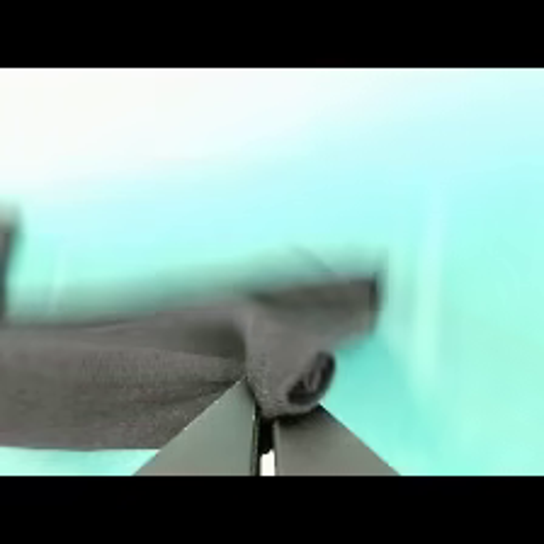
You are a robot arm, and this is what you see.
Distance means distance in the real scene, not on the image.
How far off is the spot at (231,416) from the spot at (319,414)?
21 mm
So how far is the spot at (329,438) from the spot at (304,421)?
10 mm
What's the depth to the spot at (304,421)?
130 mm
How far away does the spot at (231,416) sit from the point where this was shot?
131 mm
